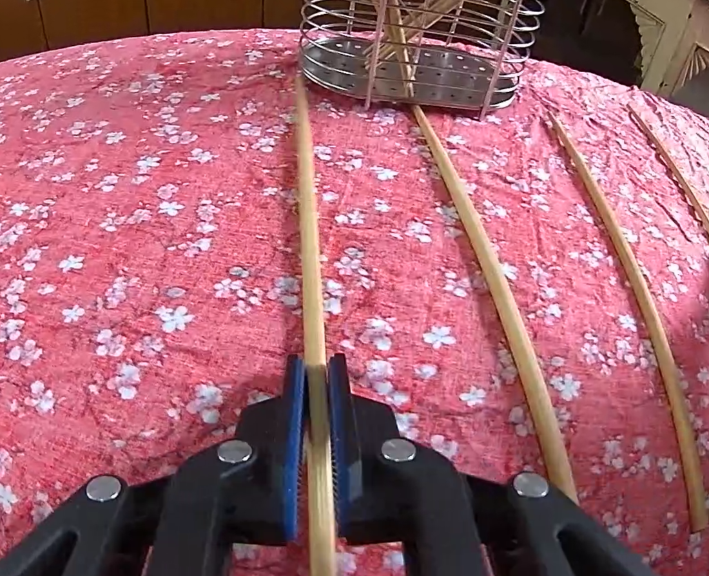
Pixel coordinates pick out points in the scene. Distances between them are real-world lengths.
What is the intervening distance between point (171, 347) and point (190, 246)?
0.139 feet

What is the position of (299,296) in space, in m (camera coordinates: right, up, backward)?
(-0.019, -0.003, -0.144)

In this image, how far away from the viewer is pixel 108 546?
5.1 cm

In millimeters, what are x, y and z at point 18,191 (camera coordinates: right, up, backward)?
(-159, 44, -153)

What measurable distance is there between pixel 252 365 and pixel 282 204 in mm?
71

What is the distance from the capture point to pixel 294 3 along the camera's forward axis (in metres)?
1.059

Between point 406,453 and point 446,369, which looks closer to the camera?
point 406,453

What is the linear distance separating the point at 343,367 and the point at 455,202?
10.3 cm

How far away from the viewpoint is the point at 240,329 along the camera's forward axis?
0.434ft

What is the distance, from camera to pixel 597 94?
30.6 centimetres

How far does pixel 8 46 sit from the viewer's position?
880 mm

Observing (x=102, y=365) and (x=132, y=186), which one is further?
(x=132, y=186)

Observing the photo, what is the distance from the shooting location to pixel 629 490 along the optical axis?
114mm

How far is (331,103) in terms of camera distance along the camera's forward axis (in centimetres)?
22.1

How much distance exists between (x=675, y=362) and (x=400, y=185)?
152mm

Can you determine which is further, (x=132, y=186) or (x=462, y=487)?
(x=132, y=186)

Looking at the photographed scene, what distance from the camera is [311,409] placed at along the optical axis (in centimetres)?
11.8

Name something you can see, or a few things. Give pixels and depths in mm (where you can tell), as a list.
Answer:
- pale bamboo chopstick (309,226): 158 mm
- round wire utensil basket (423,13)
